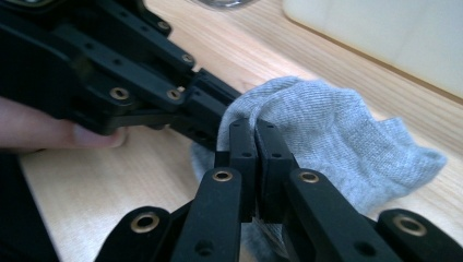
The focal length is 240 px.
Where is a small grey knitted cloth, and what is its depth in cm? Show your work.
Location: (361, 150)
Edge pixels: (238, 99), (426, 182)
Size in pixels = √((426 - 238)² + (182 - 99)²) = 206 px
Real size ≈ 8.2 cm
Distance = focal length · real size / size in pixels = 240 · 8.2 / 206 = 9.6 cm
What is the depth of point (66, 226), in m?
0.115
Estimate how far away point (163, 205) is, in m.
0.120
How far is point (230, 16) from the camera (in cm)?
22.1
